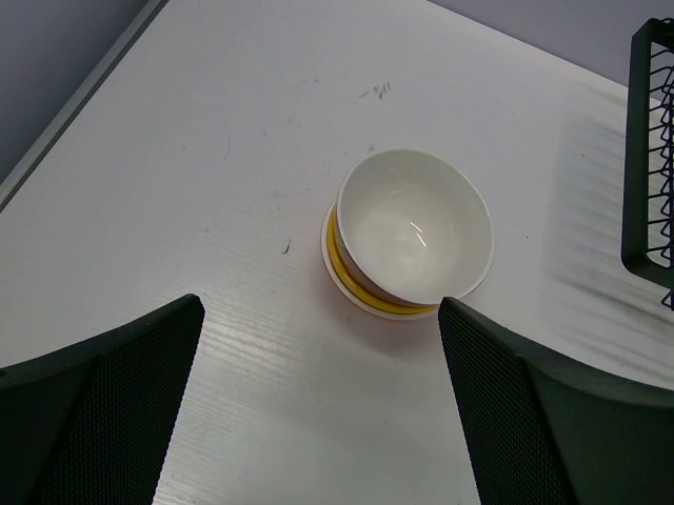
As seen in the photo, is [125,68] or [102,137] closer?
[102,137]

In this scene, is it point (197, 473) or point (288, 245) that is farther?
point (288, 245)

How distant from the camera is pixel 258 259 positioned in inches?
13.82

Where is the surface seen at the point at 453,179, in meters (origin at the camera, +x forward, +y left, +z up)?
(0.305, -0.087, 0.056)

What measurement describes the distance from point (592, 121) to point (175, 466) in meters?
0.56

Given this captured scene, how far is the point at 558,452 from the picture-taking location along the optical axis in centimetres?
6.9

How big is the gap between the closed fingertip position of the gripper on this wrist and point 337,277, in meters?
0.15

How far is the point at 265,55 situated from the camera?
17.15 inches

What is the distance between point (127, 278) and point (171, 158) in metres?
0.12

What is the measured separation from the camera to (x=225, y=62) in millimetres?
422

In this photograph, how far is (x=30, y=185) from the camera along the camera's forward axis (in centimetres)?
34.0

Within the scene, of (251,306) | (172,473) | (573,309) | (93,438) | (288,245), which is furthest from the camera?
(573,309)

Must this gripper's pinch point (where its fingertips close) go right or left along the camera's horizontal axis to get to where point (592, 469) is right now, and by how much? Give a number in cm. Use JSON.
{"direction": "right", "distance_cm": 4.5}

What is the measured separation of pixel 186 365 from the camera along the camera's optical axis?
0.441ft

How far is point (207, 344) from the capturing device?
318 mm

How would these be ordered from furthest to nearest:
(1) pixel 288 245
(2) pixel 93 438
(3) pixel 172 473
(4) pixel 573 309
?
(4) pixel 573 309, (1) pixel 288 245, (3) pixel 172 473, (2) pixel 93 438

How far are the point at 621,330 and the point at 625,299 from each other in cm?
3.5

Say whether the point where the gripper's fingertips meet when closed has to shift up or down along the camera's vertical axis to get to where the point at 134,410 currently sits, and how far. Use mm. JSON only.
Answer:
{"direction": "down", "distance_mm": 21}

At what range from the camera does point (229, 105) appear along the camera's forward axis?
1.324 feet

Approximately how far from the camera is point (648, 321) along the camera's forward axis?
40.2 cm

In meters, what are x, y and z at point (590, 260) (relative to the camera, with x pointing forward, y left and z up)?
(0.416, -0.259, -0.005)

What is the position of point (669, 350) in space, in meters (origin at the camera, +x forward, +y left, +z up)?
(0.394, -0.323, -0.092)

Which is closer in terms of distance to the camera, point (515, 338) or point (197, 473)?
point (515, 338)

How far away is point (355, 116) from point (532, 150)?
0.20 metres

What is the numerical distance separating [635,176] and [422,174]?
0.16m

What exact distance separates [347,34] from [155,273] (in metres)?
0.34

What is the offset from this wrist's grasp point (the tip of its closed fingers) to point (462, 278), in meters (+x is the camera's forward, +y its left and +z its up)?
(0.136, -0.094, 0.002)
